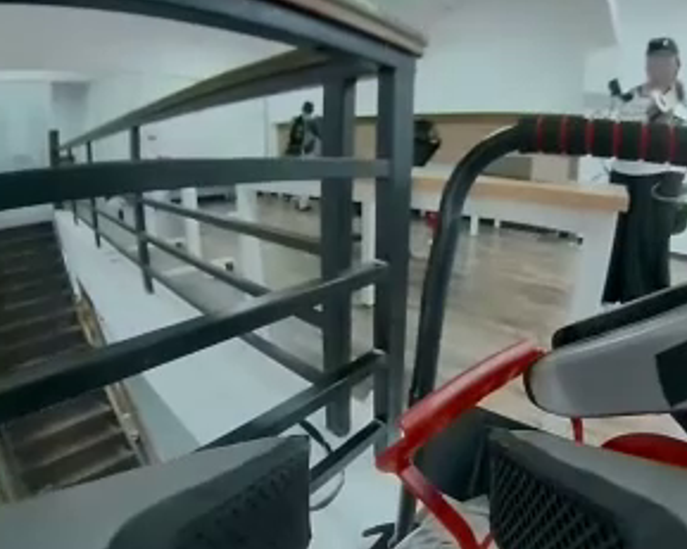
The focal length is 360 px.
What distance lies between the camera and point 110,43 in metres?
4.499

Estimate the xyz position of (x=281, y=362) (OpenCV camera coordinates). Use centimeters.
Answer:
(-17.3, 24.3, 99.2)

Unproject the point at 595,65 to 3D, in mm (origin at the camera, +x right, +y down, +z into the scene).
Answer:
(2469, -2115, 2745)

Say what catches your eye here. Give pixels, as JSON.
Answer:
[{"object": "red carry handle", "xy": [467, 395]}]

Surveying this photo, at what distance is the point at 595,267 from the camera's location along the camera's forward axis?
569mm

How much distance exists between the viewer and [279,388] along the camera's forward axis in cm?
119.8

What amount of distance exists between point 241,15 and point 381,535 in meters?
0.796

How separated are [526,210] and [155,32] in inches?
256.48

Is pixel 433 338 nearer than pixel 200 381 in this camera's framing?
Yes

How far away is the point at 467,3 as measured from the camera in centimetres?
359.0

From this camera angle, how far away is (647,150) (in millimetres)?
242

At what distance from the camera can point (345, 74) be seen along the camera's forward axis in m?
0.622

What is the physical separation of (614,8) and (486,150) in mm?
3352

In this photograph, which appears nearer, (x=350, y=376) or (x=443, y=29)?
(x=350, y=376)

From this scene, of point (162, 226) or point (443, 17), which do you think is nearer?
point (162, 226)

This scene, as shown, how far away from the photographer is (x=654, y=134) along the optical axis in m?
0.234

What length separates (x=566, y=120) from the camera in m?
0.288

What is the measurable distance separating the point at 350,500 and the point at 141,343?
59.9cm
